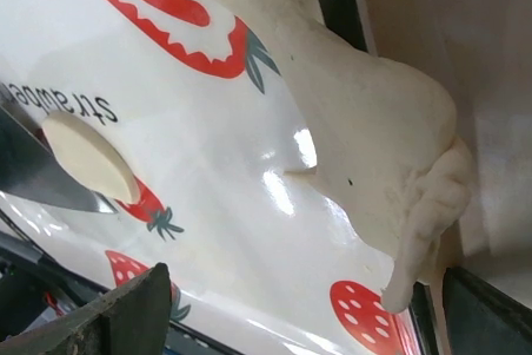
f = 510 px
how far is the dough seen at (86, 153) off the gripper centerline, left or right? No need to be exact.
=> Left: 97mm
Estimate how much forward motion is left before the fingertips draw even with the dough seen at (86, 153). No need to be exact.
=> 78mm
